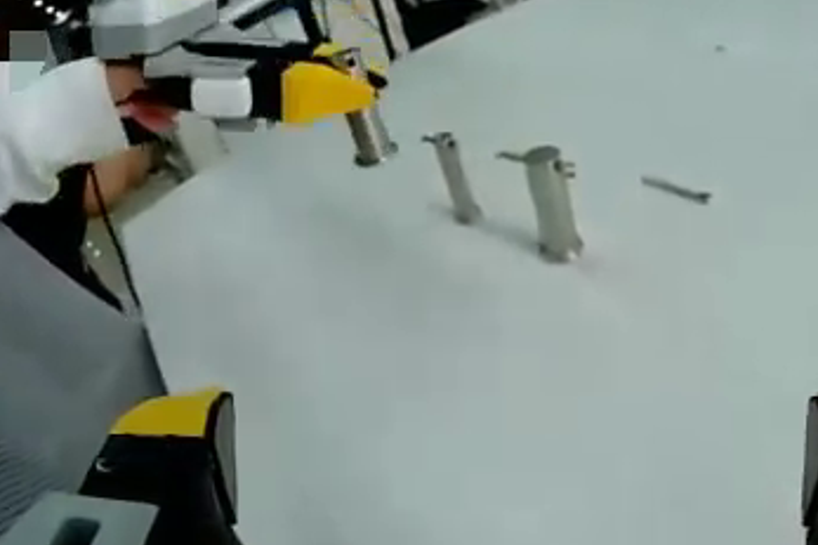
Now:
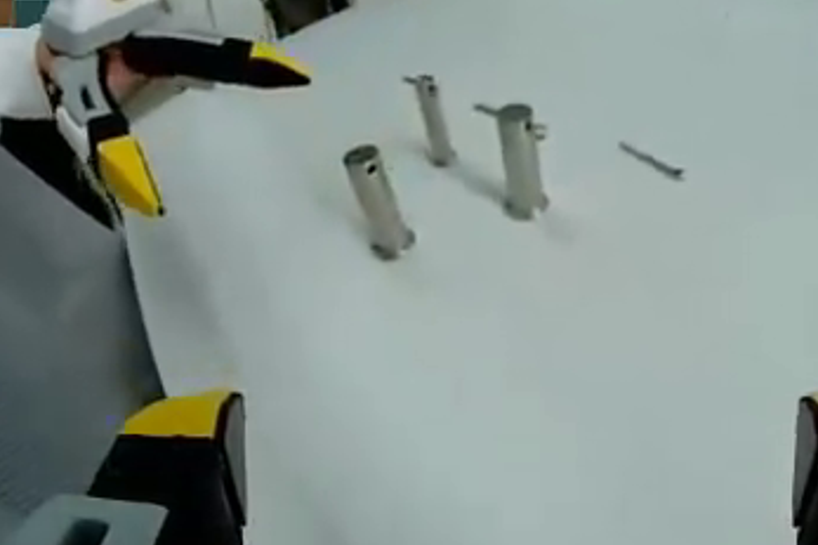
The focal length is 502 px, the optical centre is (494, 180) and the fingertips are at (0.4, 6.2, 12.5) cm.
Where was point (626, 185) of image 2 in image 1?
[655, 215]
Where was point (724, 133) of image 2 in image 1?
[738, 153]
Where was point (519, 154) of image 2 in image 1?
[550, 196]
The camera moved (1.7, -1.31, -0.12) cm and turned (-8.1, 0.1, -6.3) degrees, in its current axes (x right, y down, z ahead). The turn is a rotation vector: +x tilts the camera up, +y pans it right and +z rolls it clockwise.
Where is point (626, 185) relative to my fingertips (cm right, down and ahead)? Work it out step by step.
Same point in image 1: (655, 215)
Lens distortion: too large to triangulate
Estimated depth: about 29.6 cm
Right of the camera: about 8.0 cm
Down from the camera: about 0.3 cm
Offset = (right, down, depth) - fingertips = (8.0, 0.3, 29.6) - (0.4, 6.2, 12.5) = (7.6, -5.9, 17.1) cm
Is that point where the fingertips would close? no
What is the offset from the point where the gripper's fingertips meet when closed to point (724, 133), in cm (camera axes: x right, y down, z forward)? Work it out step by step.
Same point in image 1: (738, 153)
Lens distortion: too large to triangulate
Estimated depth: about 32.2 cm
Right of the camera: about 16.0 cm
Down from the camera: about -3.3 cm
Offset = (right, down, depth) - fingertips = (16.0, -3.3, 32.2) - (0.4, 6.2, 12.5) = (15.6, -9.5, 19.7) cm
Is that point where the fingertips would close? no
